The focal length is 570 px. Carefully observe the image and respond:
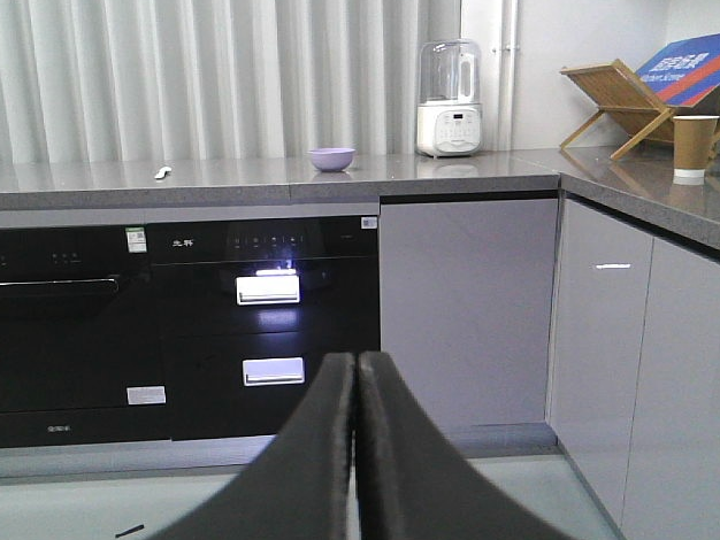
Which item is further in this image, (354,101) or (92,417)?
(354,101)

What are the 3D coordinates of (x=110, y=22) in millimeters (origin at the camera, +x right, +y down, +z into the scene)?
(-813, -811, 1852)

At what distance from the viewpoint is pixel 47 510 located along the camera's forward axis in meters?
1.515

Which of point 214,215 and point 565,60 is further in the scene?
point 565,60

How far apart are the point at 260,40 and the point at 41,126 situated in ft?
2.722

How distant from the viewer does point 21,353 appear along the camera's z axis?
149.9 centimetres

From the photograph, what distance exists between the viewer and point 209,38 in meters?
1.915

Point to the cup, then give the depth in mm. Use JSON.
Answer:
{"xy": [695, 146], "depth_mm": 1206}

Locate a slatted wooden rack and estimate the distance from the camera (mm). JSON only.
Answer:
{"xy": [618, 103], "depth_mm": 1749}

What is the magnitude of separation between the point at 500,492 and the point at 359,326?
1.467m

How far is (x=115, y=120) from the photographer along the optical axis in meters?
1.997

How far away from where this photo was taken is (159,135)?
1983 mm

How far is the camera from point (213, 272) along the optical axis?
146.6 centimetres

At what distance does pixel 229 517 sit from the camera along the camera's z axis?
6.3 centimetres

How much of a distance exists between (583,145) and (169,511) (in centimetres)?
174.3

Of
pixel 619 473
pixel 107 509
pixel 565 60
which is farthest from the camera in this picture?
pixel 565 60

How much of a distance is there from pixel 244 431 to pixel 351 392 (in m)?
1.609

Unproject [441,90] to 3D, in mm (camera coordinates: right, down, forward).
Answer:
(269, -599, 1880)

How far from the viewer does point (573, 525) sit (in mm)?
1412
